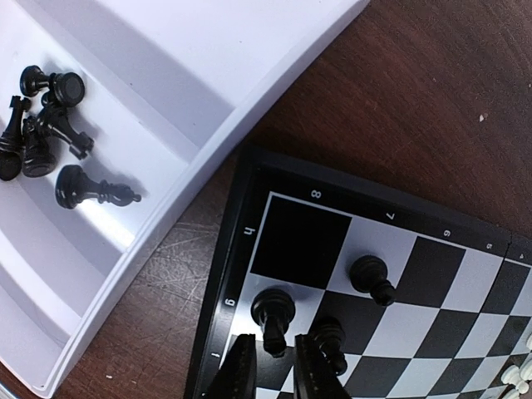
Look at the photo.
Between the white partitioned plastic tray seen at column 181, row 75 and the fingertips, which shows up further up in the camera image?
The white partitioned plastic tray seen at column 181, row 75 is further up in the camera image.

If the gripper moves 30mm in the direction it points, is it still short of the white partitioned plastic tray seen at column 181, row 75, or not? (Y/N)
Y

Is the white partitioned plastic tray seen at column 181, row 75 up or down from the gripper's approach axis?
The gripper should go up.

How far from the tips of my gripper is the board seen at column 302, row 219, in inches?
Something like 2in.

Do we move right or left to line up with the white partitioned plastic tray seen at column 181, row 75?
Confirmed: left.

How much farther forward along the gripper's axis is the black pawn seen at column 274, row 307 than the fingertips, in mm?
Looks like 16mm.

